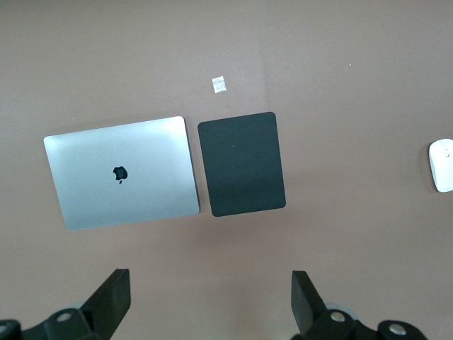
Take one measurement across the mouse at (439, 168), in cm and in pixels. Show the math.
Real size ≈ 11.2 cm
Opposite edges: (439, 139), (439, 192)
Size in pixels = 192 − 139 = 53 px
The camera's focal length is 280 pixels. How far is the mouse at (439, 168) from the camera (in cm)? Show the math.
Distance = focal length × real size ÷ size in pixels = 280 × 11.2 ÷ 53 = 59.2 cm
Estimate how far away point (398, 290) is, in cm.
63.2
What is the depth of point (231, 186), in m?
0.597
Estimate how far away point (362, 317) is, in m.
0.645
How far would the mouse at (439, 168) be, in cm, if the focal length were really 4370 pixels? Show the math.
Distance = focal length × real size ÷ size in pixels = 4370 × 11.2 ÷ 53 = 923.5 cm
